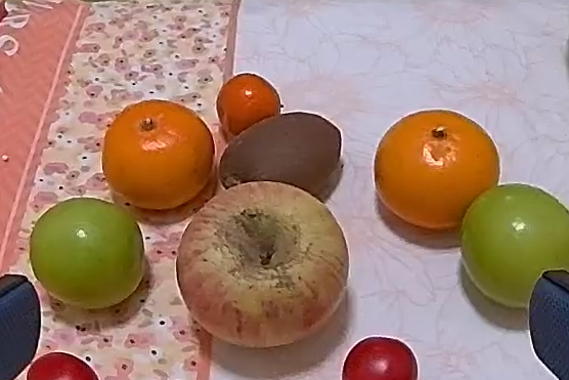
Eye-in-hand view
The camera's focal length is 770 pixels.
For a 3 centimeters opening, is the apple located at (265, 253) narrow enough? (yes/no)
no
Distance, the apple located at (265, 253) to the kiwi located at (294, 146)? A rough figure will do.
8 centimeters
Could you estimate how far the apple located at (265, 253) is from the camera? A rough figure will do.
31 centimeters
